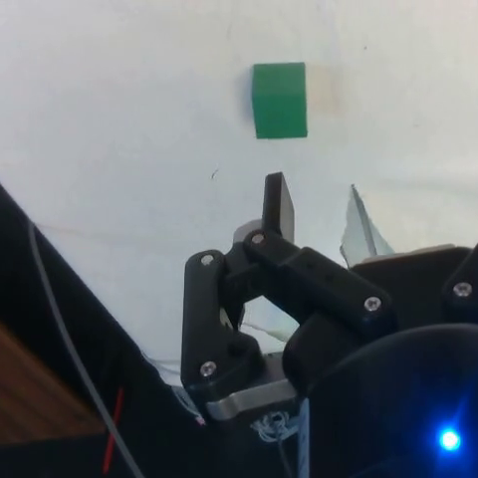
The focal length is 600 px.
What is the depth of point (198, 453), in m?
1.128
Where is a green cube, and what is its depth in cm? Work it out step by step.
Position in the image: (281, 99)
Opposite edges: (278, 62), (280, 138)
Span in the image = sqrt((280 - 278)^2 + (138 - 62)^2) = 76 px
Real span ≈ 6.9 cm
Distance from the camera = focal length * real span / span in the image = 600 * 6.9 / 76 = 54.5 cm
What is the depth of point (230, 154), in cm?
64.9
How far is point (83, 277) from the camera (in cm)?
79.1
